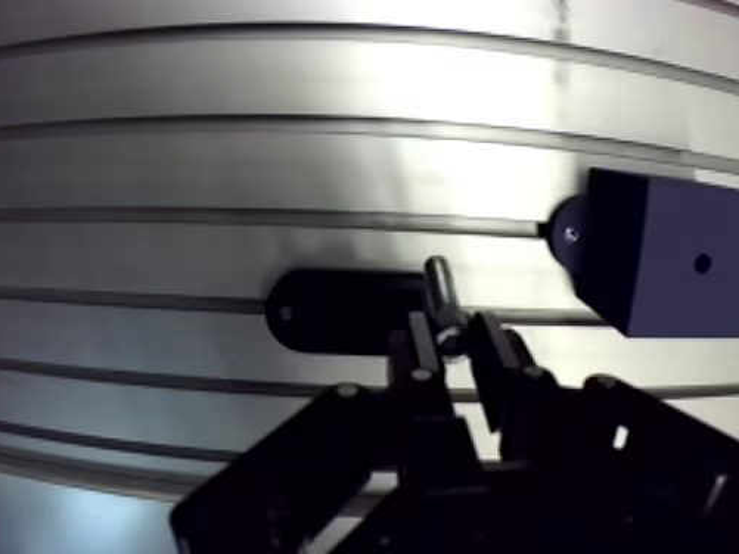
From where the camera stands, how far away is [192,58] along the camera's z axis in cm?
27.3

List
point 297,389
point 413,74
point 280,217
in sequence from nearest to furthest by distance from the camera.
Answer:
point 413,74
point 280,217
point 297,389

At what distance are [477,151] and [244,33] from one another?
13.9cm

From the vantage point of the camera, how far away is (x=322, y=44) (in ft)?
0.897

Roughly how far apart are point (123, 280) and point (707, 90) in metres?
0.361

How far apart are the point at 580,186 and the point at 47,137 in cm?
30.3

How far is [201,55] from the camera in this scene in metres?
0.273

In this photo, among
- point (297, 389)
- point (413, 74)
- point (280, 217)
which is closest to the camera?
point (413, 74)

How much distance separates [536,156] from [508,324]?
96 millimetres

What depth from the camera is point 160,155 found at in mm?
285

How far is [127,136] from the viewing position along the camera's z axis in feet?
0.925

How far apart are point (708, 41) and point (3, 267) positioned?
1.483 feet

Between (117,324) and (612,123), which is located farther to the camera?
(117,324)

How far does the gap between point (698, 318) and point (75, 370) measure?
35.7 centimetres

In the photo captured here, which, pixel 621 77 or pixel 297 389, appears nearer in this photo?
pixel 621 77

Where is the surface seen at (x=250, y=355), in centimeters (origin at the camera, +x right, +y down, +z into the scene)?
(-6.8, 4.5, 31.5)

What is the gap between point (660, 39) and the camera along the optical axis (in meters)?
0.274

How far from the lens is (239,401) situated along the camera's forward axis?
12.70 inches

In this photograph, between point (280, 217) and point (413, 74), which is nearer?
point (413, 74)

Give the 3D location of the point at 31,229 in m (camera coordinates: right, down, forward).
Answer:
(-0.201, -0.029, 0.293)

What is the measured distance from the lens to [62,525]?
33.1cm

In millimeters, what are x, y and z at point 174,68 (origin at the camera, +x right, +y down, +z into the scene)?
(-103, -111, 274)

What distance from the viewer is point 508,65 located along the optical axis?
0.278 meters
